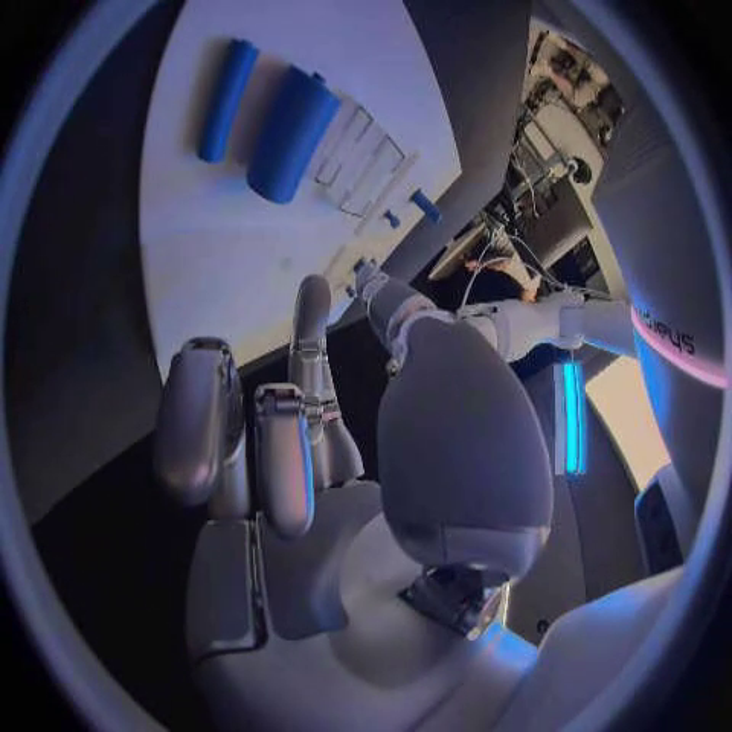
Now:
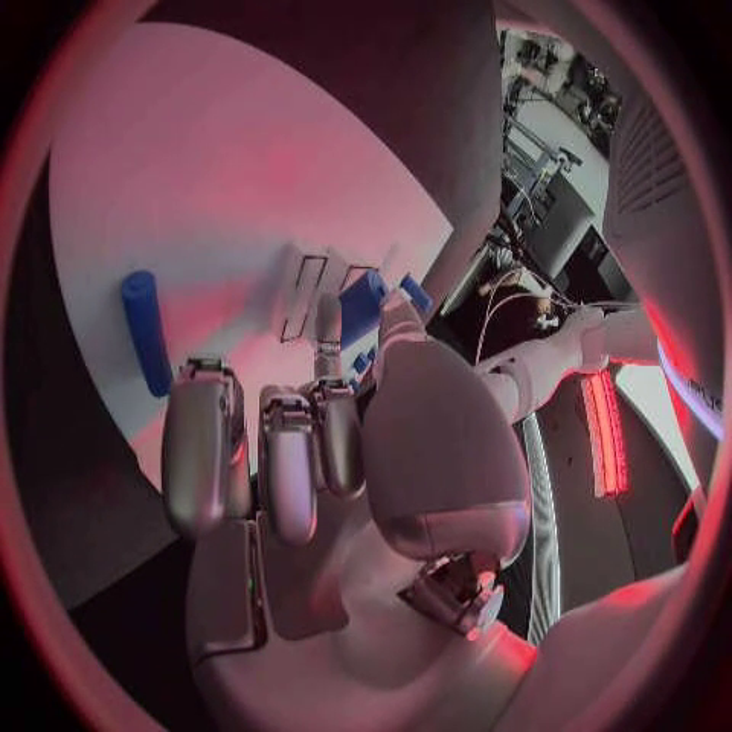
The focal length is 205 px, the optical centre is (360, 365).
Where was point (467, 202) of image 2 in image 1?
[478, 154]
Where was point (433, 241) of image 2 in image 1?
[447, 173]
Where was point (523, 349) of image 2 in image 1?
[507, 305]
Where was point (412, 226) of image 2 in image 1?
[432, 145]
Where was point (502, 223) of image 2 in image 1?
[503, 201]
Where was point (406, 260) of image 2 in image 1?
[420, 176]
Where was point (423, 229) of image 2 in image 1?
[439, 155]
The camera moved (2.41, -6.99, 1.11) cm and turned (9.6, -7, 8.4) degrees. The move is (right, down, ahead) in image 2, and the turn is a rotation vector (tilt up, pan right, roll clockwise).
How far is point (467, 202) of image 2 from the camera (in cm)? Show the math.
Match in image 1: (478, 154)
Lens distortion: too large to triangulate
Estimated depth ~ 25.8 cm
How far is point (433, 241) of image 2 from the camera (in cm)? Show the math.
Match in image 1: (447, 173)
Lens distortion: too large to triangulate
Estimated depth ~ 25.8 cm
